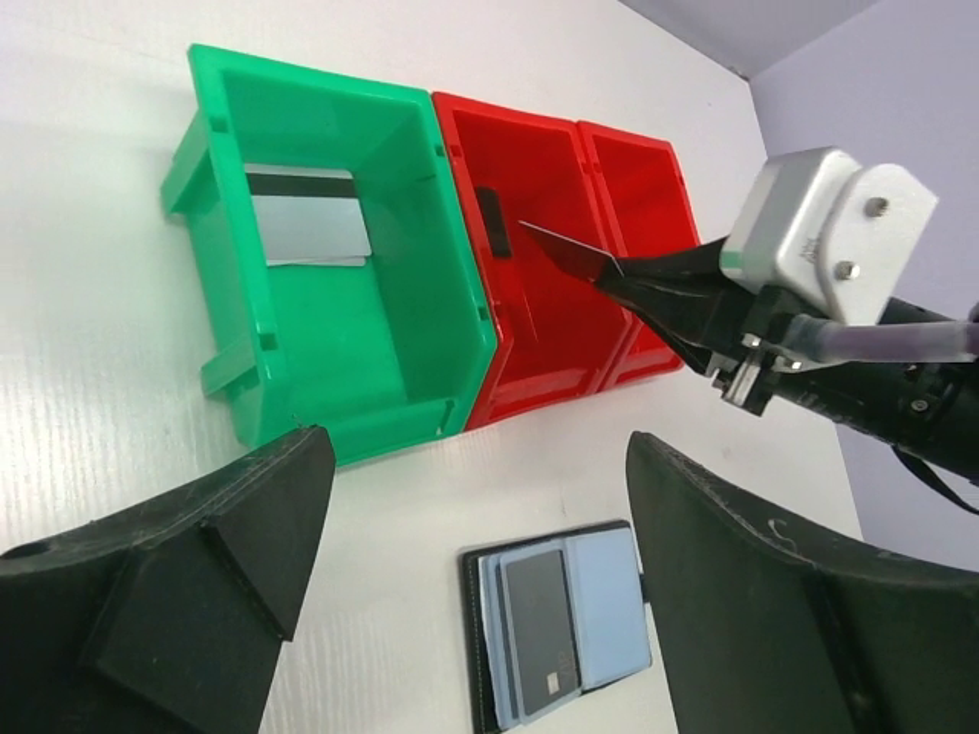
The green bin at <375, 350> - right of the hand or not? Nope
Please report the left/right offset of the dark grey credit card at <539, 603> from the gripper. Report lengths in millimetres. 30 millimetres to the right
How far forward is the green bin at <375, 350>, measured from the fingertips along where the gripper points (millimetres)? 141 millimetres
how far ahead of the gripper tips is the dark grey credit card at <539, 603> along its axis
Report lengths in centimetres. 4.0 centimetres
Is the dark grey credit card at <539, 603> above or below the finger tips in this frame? Below
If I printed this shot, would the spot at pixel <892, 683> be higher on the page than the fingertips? Nope
